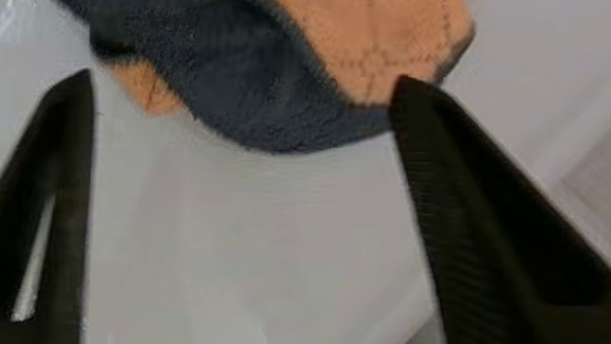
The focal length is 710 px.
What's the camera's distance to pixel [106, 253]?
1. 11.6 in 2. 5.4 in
1
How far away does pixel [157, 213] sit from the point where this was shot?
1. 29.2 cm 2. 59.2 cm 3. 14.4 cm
1
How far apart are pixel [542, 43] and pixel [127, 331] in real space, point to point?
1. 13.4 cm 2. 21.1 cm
2
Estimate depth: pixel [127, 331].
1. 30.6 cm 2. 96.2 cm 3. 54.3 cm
1
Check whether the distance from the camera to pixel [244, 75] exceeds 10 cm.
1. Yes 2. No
1
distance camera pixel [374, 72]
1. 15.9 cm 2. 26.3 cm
2
